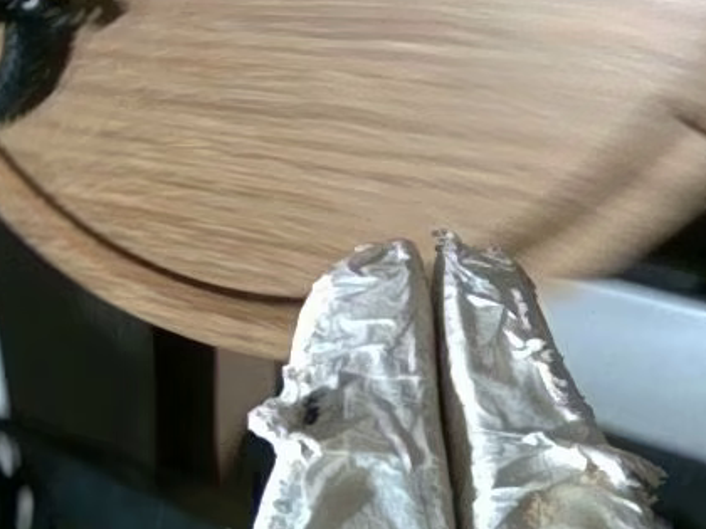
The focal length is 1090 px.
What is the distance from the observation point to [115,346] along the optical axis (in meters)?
1.047

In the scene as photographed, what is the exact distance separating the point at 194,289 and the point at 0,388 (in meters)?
0.629

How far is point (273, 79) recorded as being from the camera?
32.1cm

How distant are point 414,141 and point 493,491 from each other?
0.215m

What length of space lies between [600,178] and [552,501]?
7.48 inches

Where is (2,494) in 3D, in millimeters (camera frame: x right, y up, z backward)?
(-222, -145, -667)

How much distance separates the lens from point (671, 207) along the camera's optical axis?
0.822 ft

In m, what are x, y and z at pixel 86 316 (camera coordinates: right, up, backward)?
(-0.252, -0.049, -1.007)

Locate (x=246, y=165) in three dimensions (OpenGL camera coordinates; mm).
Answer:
(-34, 30, -335)

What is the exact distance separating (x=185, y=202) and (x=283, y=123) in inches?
2.02

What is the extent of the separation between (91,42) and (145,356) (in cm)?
75.2

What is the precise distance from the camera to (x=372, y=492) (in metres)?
0.088

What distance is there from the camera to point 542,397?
9.8cm

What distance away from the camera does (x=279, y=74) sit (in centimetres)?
31.9

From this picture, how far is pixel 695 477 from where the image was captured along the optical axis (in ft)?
2.117

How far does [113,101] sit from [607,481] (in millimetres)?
301

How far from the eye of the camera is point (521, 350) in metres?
0.105

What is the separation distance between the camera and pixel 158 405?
1108 millimetres
